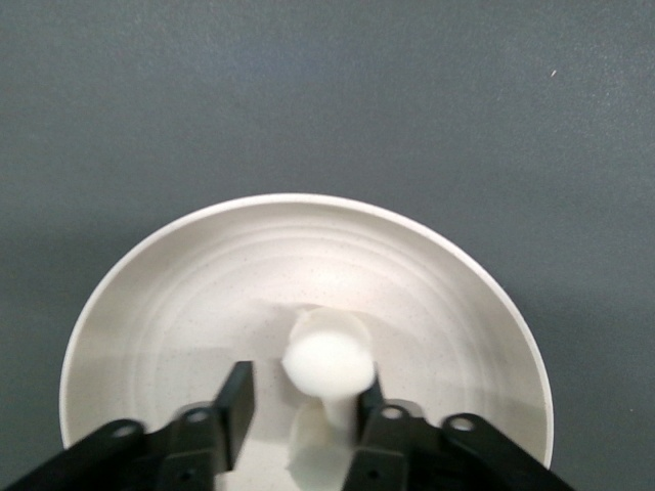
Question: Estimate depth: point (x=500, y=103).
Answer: 15.4 cm

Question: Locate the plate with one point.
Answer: (x=184, y=296)

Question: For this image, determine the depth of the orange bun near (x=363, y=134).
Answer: not visible

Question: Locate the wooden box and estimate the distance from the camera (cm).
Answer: not in view

